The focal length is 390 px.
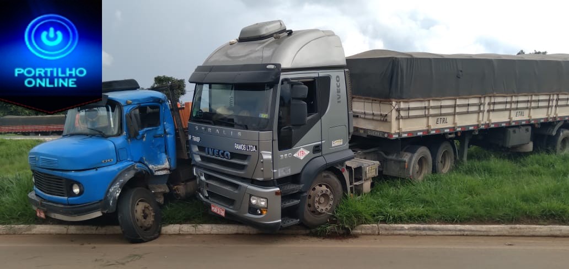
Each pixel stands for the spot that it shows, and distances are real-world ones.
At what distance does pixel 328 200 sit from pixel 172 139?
2904 mm

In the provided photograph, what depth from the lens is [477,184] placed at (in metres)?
7.70

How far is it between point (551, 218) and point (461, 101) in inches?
128

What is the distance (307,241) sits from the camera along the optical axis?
235 inches

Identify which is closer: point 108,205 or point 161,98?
point 108,205

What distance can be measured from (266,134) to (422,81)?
14.1 feet

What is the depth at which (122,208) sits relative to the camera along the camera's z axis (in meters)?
5.76

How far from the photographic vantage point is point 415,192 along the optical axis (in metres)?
7.39

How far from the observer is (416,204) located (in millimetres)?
6852

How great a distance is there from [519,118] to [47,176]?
1060 cm

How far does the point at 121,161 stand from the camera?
19.6 feet

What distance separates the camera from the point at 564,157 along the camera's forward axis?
395 inches

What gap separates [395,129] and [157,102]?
457cm

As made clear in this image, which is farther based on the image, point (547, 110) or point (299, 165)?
point (547, 110)

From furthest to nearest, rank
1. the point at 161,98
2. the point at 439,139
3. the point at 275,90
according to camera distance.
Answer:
the point at 439,139 → the point at 161,98 → the point at 275,90

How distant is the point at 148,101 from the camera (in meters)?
6.52

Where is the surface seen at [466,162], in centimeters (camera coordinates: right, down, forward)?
(455, 71, 968)

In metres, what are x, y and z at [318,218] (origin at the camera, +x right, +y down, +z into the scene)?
(0.54, 1.34, 6.17)

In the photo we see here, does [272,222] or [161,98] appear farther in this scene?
[161,98]

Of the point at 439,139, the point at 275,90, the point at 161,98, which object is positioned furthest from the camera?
the point at 439,139

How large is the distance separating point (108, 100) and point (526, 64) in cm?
990

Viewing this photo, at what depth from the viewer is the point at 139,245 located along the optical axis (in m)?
5.83

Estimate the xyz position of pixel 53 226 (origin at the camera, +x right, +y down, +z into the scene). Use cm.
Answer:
(-393, 157, 657)
